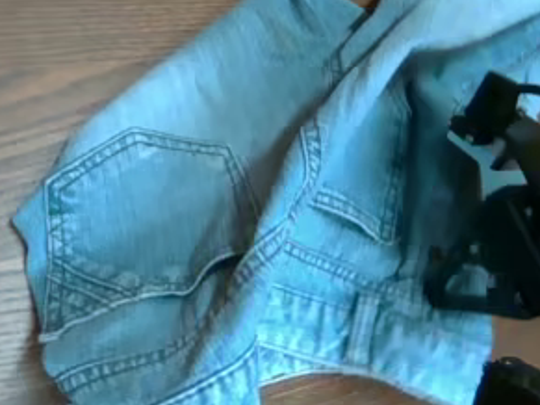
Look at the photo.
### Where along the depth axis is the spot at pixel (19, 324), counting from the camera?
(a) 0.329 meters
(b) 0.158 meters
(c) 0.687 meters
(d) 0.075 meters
a

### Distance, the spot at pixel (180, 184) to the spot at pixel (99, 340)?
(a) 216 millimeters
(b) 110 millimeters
b

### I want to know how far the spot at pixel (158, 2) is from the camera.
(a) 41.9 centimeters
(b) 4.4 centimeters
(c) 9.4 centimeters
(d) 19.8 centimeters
a

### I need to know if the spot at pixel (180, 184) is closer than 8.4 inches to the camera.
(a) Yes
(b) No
b

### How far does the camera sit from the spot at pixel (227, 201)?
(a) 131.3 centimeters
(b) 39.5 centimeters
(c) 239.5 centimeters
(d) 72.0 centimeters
b

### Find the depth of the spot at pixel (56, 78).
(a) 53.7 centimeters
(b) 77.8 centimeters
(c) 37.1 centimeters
c

